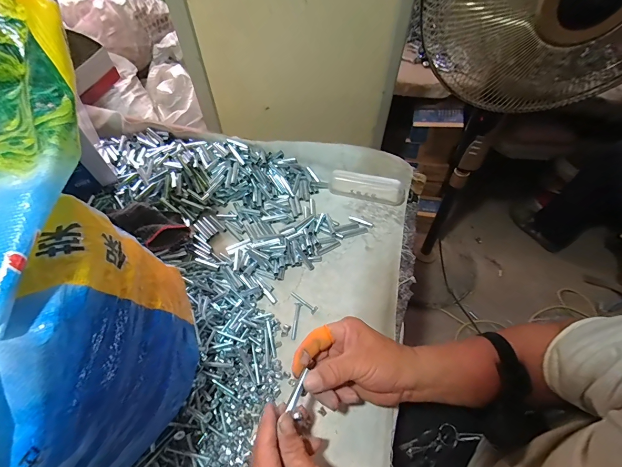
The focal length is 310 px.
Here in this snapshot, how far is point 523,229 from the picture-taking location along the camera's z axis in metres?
1.45

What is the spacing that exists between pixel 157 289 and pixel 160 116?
769 millimetres

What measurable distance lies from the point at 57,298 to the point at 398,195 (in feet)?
1.72

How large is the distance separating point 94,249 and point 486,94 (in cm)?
70.9

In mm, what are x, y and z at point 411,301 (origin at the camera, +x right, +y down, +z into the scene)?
(383, 259, 1178)

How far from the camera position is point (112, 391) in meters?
0.24

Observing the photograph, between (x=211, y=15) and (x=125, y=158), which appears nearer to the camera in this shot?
(x=211, y=15)

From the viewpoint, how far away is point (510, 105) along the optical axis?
2.217ft

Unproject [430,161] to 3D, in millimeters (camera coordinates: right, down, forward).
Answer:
(504, -300, 1298)

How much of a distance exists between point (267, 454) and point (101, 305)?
200 mm

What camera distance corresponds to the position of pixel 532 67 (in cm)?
53.3

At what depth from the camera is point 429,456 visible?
45.3 cm

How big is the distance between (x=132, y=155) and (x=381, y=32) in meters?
0.59

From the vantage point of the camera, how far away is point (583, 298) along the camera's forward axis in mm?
1237

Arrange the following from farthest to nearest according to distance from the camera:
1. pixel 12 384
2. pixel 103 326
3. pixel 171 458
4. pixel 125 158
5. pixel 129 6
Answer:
1. pixel 129 6
2. pixel 125 158
3. pixel 171 458
4. pixel 103 326
5. pixel 12 384

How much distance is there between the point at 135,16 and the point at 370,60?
2.410 ft

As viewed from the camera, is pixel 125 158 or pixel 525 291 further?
pixel 525 291

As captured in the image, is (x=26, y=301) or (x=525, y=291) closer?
(x=26, y=301)

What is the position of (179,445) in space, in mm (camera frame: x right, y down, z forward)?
(-160, 257, 373)

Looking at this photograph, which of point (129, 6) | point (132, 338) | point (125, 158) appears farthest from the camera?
point (129, 6)

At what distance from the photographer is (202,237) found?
562mm

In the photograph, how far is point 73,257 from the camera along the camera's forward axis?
21.8 centimetres

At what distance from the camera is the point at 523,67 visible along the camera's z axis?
537 mm
